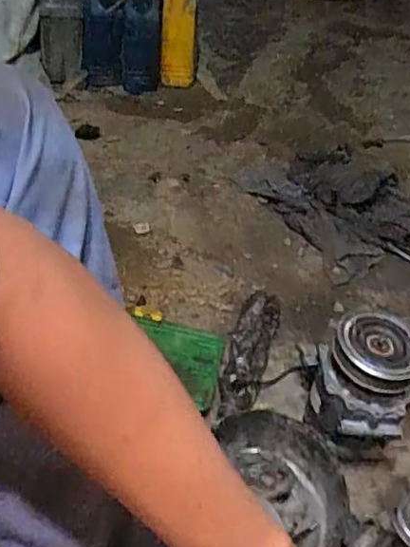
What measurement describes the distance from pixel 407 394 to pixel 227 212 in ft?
1.87

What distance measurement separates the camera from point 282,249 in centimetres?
118.1

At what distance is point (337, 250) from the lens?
1183 mm

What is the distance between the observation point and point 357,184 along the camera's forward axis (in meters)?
1.27

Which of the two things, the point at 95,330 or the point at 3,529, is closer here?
the point at 95,330

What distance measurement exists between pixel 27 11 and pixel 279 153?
0.71m

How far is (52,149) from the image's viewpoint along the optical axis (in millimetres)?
386

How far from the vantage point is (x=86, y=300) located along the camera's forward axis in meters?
0.32

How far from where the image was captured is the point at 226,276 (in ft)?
3.58

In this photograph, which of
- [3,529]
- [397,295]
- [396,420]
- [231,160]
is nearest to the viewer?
[3,529]

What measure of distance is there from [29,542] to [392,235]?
95.3 cm

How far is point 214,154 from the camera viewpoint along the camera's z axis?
1.40 meters

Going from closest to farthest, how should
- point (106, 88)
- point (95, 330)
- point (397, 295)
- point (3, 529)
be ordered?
point (95, 330) < point (3, 529) < point (397, 295) < point (106, 88)

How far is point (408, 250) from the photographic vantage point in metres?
1.18

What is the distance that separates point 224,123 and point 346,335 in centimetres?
82.2

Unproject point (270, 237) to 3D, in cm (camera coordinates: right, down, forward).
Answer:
(12.9, -7.5, 120.0)

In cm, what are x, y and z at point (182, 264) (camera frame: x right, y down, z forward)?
(-4.3, -2.1, 112.2)

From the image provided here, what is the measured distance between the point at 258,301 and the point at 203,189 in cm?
40.3

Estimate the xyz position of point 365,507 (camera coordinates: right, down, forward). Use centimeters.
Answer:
(21.4, 30.8, 85.2)

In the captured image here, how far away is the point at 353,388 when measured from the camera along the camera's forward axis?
0.80 metres

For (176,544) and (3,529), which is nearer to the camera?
(176,544)

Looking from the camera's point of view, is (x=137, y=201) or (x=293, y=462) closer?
(x=293, y=462)

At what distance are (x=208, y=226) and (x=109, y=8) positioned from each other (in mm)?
685
